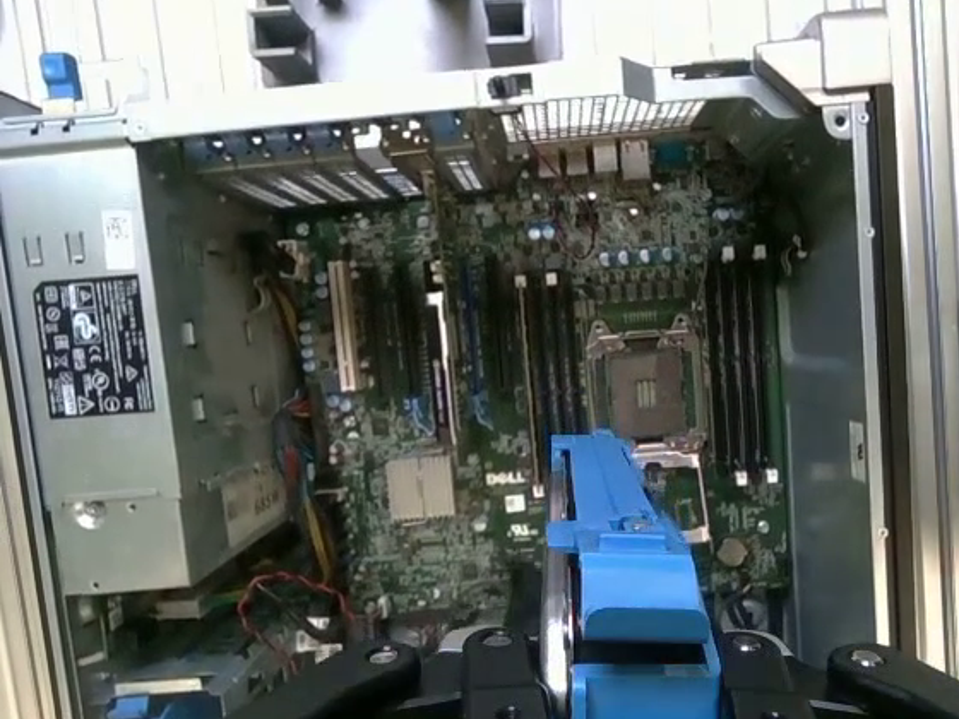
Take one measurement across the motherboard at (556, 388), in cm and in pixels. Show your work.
Real size ≈ 31.7 cm
Edge pixels: (317, 425), (775, 356)
Size in pixels = √((775 − 317)² + (425 − 356)²) = 463 px
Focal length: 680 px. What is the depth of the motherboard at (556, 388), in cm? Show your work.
Distance from the camera = focal length × real size / size in pixels = 680 × 31.7 / 463 = 46.6 cm
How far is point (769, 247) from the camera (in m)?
0.450
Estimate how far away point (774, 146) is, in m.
0.377
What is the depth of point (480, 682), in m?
0.099
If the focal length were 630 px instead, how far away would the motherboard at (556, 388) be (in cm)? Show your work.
Distance from the camera = focal length × real size / size in pixels = 630 × 31.7 / 463 = 43.1 cm
